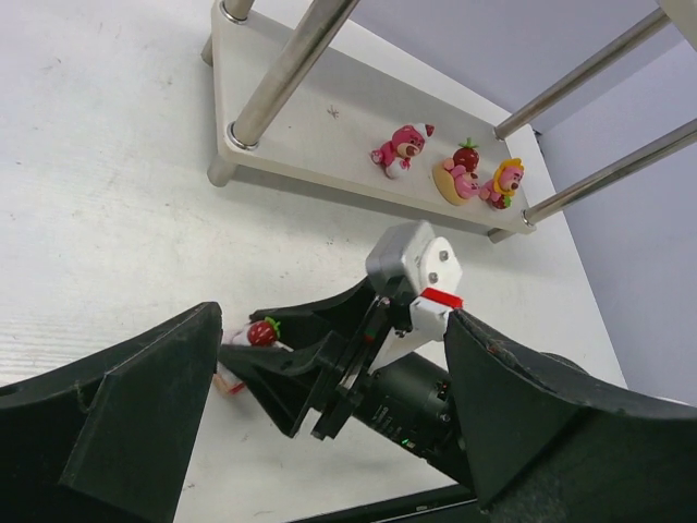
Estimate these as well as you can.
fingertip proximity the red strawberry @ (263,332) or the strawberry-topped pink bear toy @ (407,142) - The red strawberry
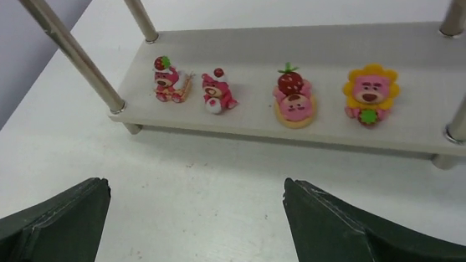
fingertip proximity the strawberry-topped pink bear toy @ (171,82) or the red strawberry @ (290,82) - The red strawberry
